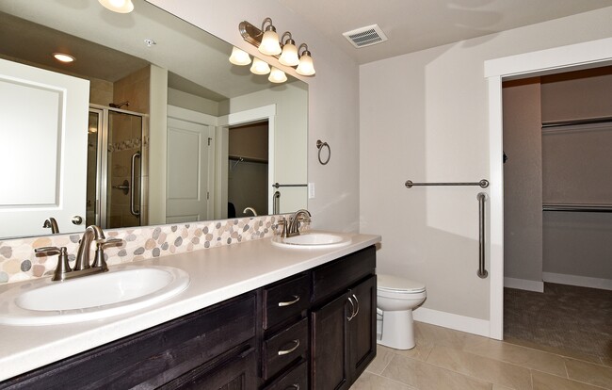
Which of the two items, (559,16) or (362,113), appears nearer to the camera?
(559,16)

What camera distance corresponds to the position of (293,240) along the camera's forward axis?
191 centimetres

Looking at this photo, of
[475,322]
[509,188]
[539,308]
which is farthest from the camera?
[509,188]

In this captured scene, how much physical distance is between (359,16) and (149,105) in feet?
5.23

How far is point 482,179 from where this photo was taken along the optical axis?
8.15 ft

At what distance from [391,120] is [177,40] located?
1990 mm

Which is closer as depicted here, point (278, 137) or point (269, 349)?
point (269, 349)

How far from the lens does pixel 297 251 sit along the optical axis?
61.2 inches

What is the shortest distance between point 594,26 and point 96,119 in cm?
302

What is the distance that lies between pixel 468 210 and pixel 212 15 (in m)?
2.27

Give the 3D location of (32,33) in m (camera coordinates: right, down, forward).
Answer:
(-0.91, -0.54, 1.05)

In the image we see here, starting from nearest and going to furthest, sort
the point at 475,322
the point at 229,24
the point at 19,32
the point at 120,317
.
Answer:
the point at 120,317, the point at 19,32, the point at 229,24, the point at 475,322

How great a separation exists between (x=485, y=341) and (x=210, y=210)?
2.23 metres

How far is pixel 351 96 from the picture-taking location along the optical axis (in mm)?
2918

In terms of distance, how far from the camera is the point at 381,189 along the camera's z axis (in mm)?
2963

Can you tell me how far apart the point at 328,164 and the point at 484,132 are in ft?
4.09

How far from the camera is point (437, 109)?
2691 millimetres

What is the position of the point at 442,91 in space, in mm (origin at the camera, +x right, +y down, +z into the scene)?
(1156, -870, 2668)

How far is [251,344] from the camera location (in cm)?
106

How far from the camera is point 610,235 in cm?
352

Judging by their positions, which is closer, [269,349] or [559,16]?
[269,349]

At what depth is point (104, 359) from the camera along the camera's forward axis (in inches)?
26.9

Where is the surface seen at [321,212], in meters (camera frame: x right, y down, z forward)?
(0.12, 0.14, 2.48)
